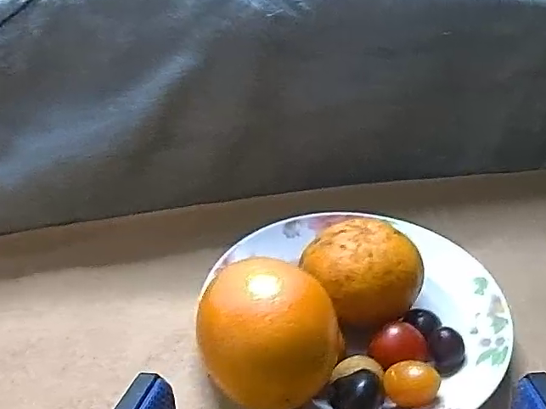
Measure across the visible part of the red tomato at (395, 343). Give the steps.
Actual size ≈ 3.1 cm
Endpoints: (368, 349), (424, 338)
Apparent size = √((424 - 368)² + (349 - 338)²) = 57 px
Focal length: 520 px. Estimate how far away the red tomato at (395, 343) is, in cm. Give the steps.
Depth = focal length × actual size / apparent size = 520 × 3.1 / 57 = 28.3 cm
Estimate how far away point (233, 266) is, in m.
0.235
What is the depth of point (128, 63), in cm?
29.5
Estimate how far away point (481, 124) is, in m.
0.425
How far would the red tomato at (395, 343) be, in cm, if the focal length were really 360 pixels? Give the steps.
Depth = focal length × actual size / apparent size = 360 × 3.1 / 57 = 19.6 cm
